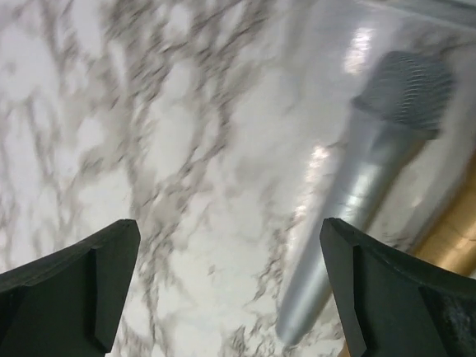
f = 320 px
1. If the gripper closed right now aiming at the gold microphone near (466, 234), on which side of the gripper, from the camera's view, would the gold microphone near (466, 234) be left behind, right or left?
right
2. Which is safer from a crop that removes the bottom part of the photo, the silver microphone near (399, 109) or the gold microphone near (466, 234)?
the silver microphone
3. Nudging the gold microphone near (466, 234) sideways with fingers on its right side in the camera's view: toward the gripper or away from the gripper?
toward the gripper
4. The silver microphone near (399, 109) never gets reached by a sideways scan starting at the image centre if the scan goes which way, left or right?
left
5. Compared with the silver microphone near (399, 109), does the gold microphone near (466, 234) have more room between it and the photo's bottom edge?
no
